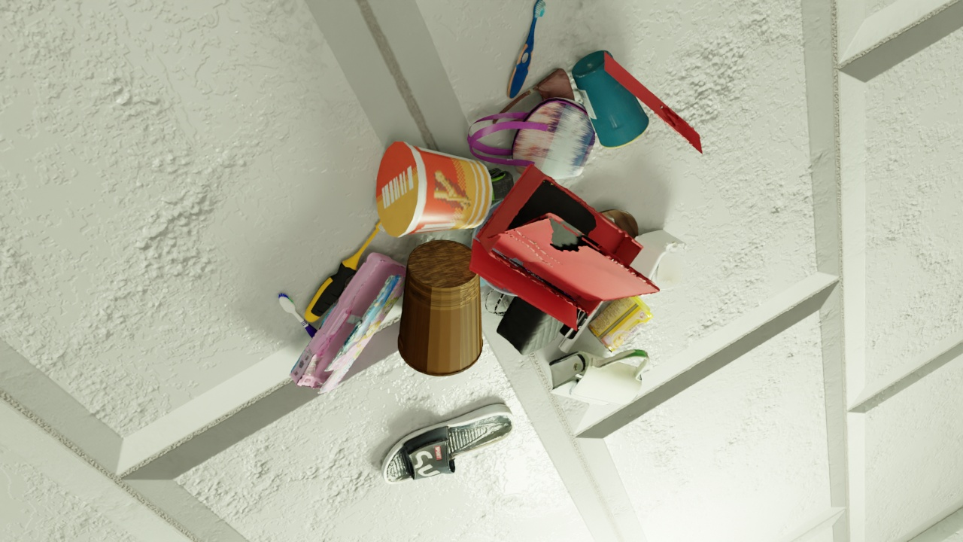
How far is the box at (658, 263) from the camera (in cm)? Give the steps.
Edge pixels: (660, 229), (660, 290)
Actual size ~ 10.2 cm
Size in pixels = 290 - 229 = 61 px
Focal length ~ 690 px
Distance from the camera = focal length * actual size / size in pixels = 690 * 10.2 / 61 = 115.4 cm
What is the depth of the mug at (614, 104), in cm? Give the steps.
Edge pixels: (592, 52), (629, 143)
Actual size ~ 13.9 cm
Size in pixels = sqrt((629 - 592)**2 + (143 - 52)**2) = 98 px
Distance from the camera = focal length * actual size / size in pixels = 690 * 13.9 / 98 = 97.9 cm
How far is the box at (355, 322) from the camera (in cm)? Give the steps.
Edge pixels: (394, 260), (308, 387)
Actual size ~ 22.7 cm
Size in pixels = sqrt((394 - 308)**2 + (387 - 260)**2) = 153 px
Distance from the camera = focal length * actual size / size in pixels = 690 * 22.7 / 153 = 102.4 cm
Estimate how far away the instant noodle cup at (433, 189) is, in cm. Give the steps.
Edge pixels: (376, 189), (492, 189)
Actual size ~ 15.8 cm
Size in pixels = 492 - 376 = 116 px
Distance from the camera = focal length * actual size / size in pixels = 690 * 15.8 / 116 = 94.0 cm
